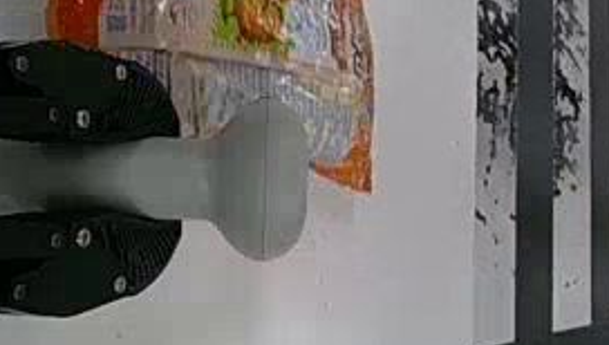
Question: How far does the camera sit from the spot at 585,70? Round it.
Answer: 8 ft.

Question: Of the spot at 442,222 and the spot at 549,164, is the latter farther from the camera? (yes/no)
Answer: Yes.

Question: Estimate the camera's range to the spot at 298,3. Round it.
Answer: 1 ft.

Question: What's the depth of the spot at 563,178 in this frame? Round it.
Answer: 7 ft.

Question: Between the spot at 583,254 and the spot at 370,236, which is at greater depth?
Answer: The spot at 583,254.

